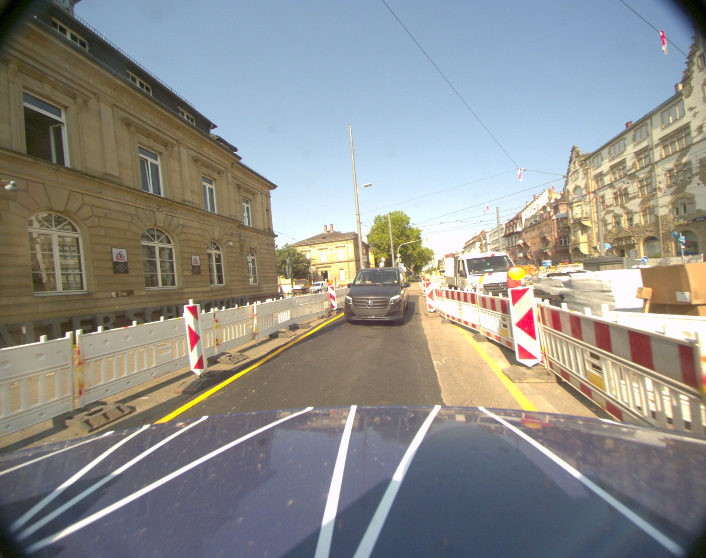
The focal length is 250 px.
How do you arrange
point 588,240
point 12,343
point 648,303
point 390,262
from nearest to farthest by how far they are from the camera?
point 648,303, point 12,343, point 588,240, point 390,262

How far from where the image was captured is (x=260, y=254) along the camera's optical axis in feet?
63.9

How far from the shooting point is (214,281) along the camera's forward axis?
47.7 ft

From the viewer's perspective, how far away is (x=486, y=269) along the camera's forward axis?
39.0ft

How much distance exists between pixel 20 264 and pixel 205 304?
6183 mm

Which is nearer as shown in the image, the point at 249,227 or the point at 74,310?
the point at 74,310

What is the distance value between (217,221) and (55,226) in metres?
6.71

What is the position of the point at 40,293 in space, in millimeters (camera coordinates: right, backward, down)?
(-9964, -7862, 359)

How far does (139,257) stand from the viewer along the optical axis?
10499mm

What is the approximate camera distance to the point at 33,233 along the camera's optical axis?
7.78 metres

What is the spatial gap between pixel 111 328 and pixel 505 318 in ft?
41.3

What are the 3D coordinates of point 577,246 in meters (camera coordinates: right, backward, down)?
(39.60, -44.12, -6.21)

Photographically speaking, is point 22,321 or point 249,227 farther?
point 249,227

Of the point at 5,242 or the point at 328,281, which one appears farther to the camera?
the point at 328,281

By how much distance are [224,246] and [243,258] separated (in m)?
2.34

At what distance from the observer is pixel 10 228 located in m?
7.15

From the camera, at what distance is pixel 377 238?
2222 inches

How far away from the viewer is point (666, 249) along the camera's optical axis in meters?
29.7

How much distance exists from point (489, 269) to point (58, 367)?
1357 cm

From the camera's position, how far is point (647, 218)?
31994mm

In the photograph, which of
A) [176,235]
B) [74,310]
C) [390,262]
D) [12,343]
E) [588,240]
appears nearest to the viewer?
[12,343]

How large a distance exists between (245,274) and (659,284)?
1846cm

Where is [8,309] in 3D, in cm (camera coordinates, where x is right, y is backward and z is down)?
(-979, -702, 80)
